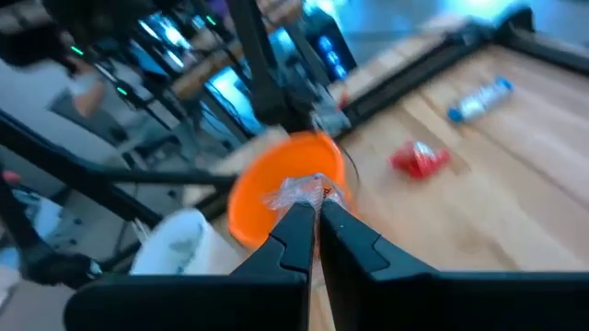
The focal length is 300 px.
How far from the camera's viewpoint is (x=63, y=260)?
63.8cm

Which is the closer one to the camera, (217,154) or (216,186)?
(216,186)

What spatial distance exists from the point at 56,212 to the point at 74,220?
0.765 ft

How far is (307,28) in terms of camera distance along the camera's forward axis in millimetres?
1995

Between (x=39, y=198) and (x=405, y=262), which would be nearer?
(x=405, y=262)

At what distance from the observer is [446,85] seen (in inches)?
20.50

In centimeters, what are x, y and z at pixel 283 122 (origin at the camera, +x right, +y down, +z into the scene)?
(-1.5, -7.2, 52.7)

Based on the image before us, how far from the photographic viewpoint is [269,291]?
0.034 metres

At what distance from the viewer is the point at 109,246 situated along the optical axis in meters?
2.606

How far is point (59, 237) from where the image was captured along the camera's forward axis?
324.8 centimetres

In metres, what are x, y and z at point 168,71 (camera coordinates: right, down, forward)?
(-0.679, -0.509, 1.639)

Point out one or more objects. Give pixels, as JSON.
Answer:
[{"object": "small clear-wrapped orange candy", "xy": [299, 192]}]

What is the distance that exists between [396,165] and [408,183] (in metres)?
0.032

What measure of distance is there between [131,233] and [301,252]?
2.897m

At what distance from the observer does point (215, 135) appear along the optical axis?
87.66 inches

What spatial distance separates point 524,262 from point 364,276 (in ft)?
1.104

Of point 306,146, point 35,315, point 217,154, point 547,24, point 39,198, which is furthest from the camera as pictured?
point 39,198

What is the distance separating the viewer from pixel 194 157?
2.308 m
